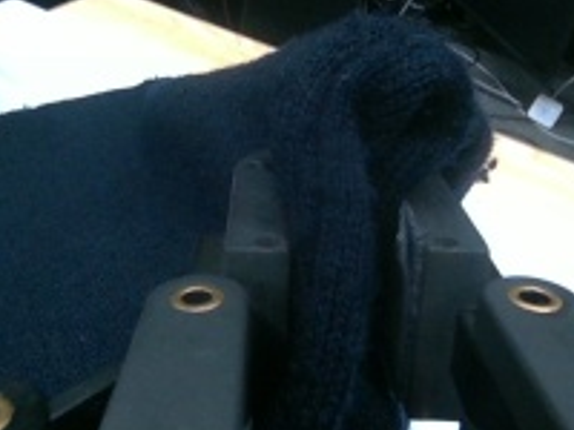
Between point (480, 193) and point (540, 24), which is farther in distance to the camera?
point (540, 24)

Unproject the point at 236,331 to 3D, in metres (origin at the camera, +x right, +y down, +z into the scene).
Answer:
(-0.005, 0.012, 0.065)

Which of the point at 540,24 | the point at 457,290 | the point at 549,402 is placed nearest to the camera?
the point at 549,402

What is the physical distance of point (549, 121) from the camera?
5.328 ft

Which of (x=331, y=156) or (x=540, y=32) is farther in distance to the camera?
(x=540, y=32)

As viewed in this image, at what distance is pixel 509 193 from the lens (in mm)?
356

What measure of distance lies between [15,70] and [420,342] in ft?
1.312

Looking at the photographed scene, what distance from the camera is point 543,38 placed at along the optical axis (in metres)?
1.552

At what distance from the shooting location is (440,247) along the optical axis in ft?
0.242

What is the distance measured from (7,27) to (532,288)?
471 millimetres

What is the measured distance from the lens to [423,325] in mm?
76

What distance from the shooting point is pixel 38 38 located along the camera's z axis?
44.2 centimetres

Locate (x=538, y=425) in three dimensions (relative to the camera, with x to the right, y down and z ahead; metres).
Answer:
(0.022, 0.018, 0.055)

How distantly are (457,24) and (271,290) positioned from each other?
78.57 inches

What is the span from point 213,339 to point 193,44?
0.444 metres

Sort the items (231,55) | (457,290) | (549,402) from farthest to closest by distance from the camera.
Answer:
1. (231,55)
2. (457,290)
3. (549,402)

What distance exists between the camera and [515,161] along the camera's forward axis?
1.273 feet

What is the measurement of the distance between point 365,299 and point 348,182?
16mm

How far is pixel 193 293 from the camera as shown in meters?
0.070

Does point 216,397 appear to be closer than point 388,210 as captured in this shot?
Yes

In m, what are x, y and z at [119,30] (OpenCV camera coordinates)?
(-0.133, -0.147, 0.487)

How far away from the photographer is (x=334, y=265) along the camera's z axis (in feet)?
0.262

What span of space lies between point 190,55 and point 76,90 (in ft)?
0.328
